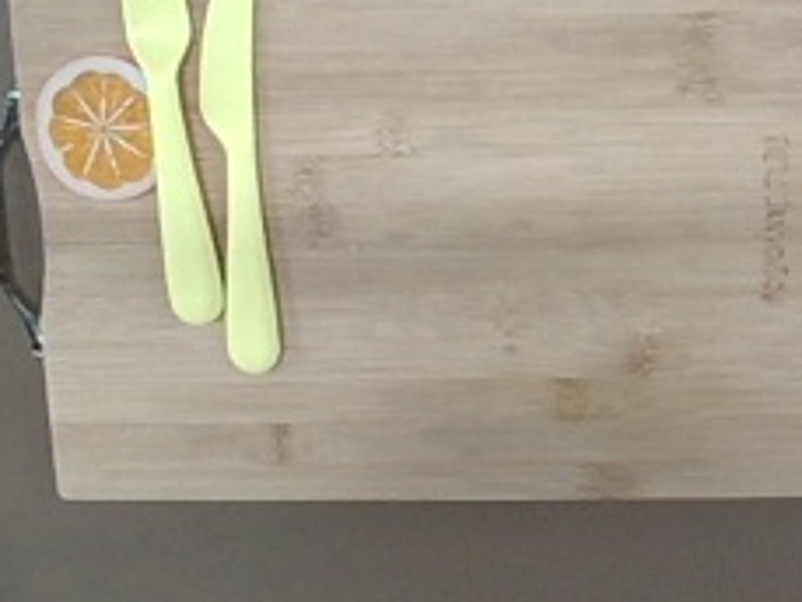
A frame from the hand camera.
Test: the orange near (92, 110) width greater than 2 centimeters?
Yes

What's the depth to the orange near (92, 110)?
~53.5 centimeters

